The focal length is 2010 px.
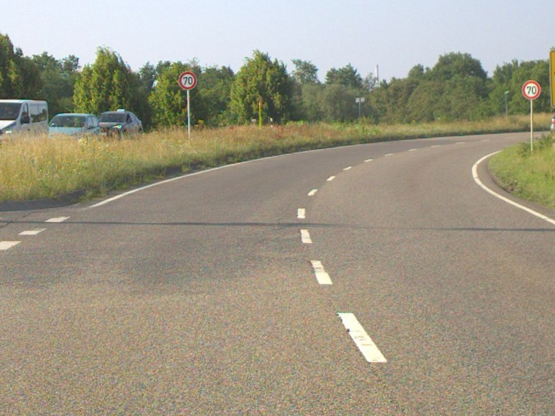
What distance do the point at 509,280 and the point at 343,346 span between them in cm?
607

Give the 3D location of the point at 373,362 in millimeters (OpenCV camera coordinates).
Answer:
(602, 960, 12650)

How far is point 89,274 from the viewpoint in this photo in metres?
19.0

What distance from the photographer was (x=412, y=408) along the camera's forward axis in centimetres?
1065

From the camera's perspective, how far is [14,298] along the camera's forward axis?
16413 mm

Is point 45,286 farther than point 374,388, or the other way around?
point 45,286

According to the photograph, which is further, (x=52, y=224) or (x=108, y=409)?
(x=52, y=224)

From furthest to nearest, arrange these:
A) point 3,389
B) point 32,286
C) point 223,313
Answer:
point 32,286 → point 223,313 → point 3,389

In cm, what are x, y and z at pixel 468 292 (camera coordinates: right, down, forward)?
(168, 74, 1786)

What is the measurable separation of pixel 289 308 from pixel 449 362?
3.50m

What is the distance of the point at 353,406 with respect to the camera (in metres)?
10.6

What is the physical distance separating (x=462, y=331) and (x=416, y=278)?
15.0 ft

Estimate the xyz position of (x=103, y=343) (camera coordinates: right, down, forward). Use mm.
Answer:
(-1156, 894, 13301)

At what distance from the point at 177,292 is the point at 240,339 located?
12.0 ft

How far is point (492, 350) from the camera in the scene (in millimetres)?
13420

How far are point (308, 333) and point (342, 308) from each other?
1901 millimetres

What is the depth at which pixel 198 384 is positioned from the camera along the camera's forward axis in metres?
11.4

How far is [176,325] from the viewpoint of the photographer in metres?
14.5

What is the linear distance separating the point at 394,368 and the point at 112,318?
3.36m

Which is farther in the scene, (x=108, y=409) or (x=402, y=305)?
(x=402, y=305)

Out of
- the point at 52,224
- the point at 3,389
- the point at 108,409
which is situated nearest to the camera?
the point at 108,409

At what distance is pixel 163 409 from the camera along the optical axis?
10.4m

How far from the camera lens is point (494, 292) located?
1784cm
